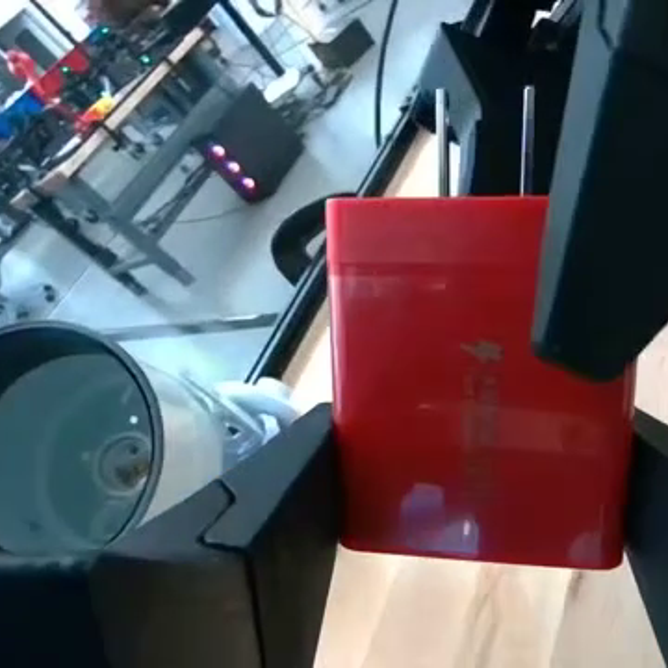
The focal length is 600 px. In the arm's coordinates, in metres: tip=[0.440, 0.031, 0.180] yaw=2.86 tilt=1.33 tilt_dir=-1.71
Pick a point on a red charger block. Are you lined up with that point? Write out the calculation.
Red charger block: at (483, 438)
Where the gripper would land if it went straight down: (475, 443)
Gap right in the image: about 0.007 m
Gap up in the image: about -0.014 m
Image right, in the arm's axes = (cos(yaw), sin(yaw)) = (cos(2.86), sin(2.86)) = (-0.961, 0.278)
Image up, in the arm's axes = (-sin(yaw), cos(yaw)) = (-0.278, -0.961)
Move = gap right * image right + gap up * image up = 0.007 * (-0.961, 0.278) + (-0.014) * (-0.278, -0.961) = (-0.003, 0.015) m
New position = tip + move = (0.440, 0.031) + (-0.003, 0.015) = (0.437, 0.046) m
Length of the move = sqrt((-0.003)^2 + 0.015^2) = 0.015 m
Lined up (within 0.02 m)? 0.015 < 0.02, so yes
